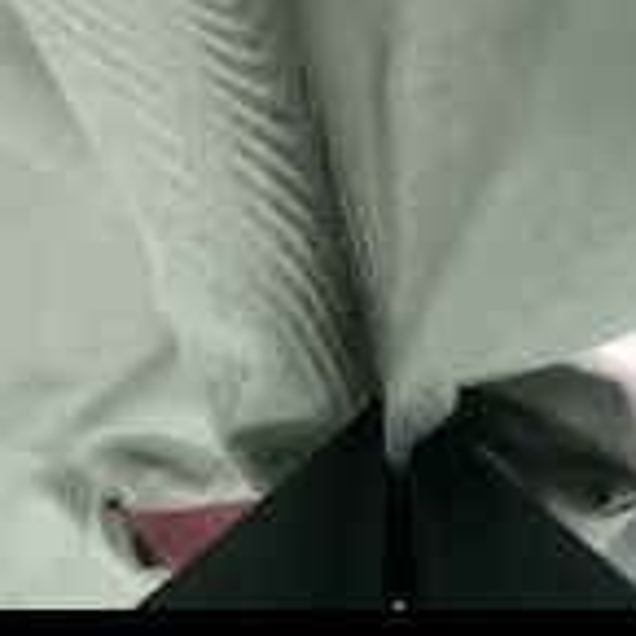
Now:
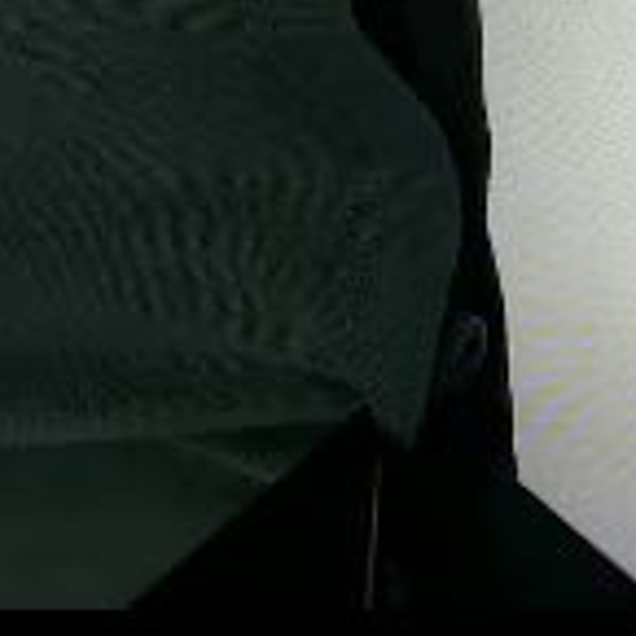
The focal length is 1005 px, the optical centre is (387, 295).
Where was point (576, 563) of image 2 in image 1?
on the gripper
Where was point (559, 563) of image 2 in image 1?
on the gripper
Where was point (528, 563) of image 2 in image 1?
on the gripper
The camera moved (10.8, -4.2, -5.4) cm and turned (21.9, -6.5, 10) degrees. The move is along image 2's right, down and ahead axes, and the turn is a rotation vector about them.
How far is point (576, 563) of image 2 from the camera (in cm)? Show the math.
In image 1: it moves with the camera, so can't triangulate
Depth ≈ 14.8 cm
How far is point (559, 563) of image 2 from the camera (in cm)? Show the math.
In image 1: it moves with the camera, so can't triangulate
Depth ≈ 14.8 cm
